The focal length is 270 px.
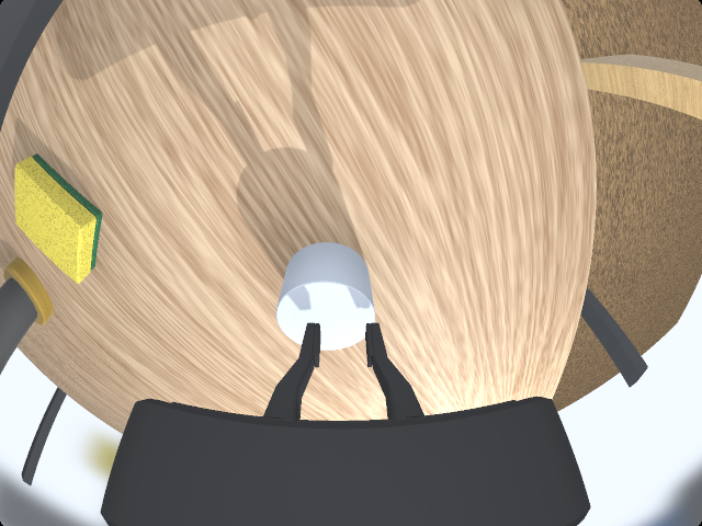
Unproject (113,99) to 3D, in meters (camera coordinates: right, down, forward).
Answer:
(-0.132, -0.091, 0.089)

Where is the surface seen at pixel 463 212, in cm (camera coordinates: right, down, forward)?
(6.3, -2.9, 14.2)

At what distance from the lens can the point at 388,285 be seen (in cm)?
16.9

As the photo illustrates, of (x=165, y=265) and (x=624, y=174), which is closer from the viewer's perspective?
(x=165, y=265)

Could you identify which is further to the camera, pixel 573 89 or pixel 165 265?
pixel 165 265

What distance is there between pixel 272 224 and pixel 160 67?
0.11 m

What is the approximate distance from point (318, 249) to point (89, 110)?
171 mm

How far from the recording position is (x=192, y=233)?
0.465 ft

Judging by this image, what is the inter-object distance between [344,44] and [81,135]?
0.17 metres

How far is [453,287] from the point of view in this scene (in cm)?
17.3

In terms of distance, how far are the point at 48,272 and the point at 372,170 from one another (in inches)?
12.55

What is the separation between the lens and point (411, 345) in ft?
0.67

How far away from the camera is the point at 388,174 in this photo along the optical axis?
129 mm

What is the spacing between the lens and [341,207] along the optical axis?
0.454 ft

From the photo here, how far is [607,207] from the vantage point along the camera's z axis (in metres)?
1.01

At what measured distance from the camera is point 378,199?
0.14 m

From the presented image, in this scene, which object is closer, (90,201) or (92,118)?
(92,118)
